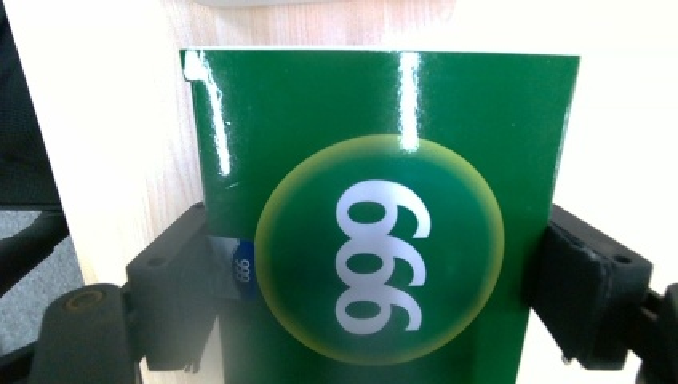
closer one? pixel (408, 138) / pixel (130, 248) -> pixel (408, 138)
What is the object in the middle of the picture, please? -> It is a shiny green box.
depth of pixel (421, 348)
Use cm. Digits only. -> 8.3
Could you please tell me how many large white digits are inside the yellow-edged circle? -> Three digits
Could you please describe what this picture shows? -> A black gripper has its fingers on either side of a shiny green box with large white digits in a circle, with a light wooden surface behind it.
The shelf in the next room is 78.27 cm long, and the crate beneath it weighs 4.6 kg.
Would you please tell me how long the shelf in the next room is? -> The shelf in the next room is 78.27 cm long.
